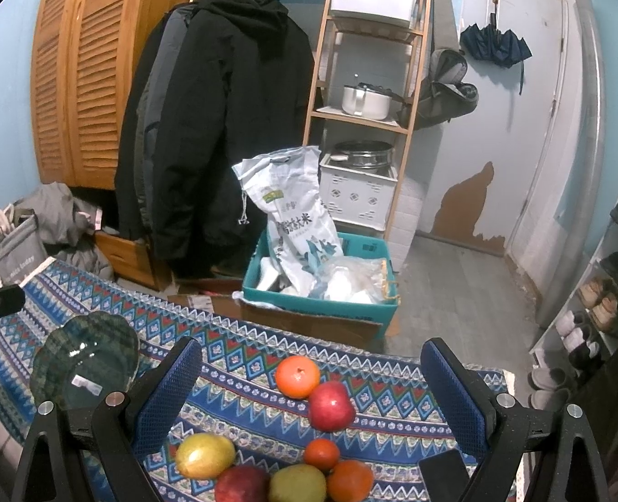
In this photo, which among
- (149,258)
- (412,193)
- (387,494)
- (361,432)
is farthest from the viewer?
(412,193)

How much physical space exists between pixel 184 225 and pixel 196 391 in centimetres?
45.6

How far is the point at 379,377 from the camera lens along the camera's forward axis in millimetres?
411

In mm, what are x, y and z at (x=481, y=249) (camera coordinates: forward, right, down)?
(1608, 1138, -19)

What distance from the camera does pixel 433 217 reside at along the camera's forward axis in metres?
1.589

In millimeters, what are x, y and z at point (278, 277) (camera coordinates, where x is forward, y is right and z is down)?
(695, -75, 66)

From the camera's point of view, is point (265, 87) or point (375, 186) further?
point (375, 186)

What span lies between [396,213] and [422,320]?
1.498ft

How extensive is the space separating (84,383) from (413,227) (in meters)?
1.218

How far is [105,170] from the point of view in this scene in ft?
2.462

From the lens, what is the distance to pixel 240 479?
0.226 m

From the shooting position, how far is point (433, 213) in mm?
1578

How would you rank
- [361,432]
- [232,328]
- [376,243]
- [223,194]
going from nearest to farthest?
[361,432]
[232,328]
[223,194]
[376,243]

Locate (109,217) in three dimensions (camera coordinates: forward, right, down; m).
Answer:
(0.989, -0.865, -0.154)

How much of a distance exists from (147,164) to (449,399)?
755 mm

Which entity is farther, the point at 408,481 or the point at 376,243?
the point at 376,243

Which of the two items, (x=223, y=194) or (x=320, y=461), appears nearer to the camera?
(x=320, y=461)

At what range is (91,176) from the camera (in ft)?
2.549

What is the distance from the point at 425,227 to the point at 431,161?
71.5cm

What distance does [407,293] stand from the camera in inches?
47.01

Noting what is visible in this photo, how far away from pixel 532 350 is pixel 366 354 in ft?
3.382

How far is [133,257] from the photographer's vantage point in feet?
3.026

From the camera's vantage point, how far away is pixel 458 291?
4.058 ft
